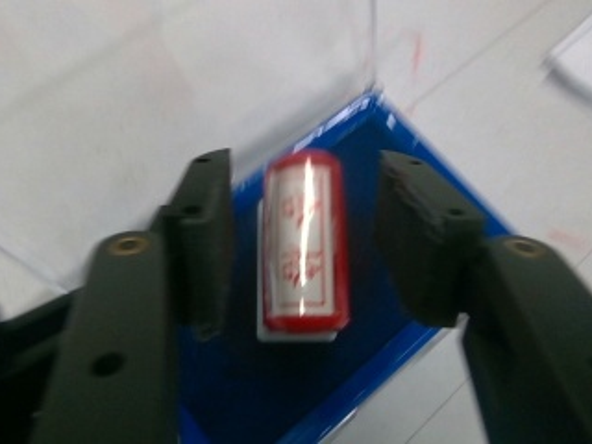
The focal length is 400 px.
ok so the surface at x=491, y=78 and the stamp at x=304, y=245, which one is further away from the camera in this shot The surface at x=491, y=78.
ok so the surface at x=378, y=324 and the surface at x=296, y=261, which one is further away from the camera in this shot The surface at x=378, y=324.
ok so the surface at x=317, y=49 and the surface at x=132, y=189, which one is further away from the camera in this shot The surface at x=317, y=49.
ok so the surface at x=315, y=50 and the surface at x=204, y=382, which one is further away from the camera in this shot The surface at x=315, y=50.
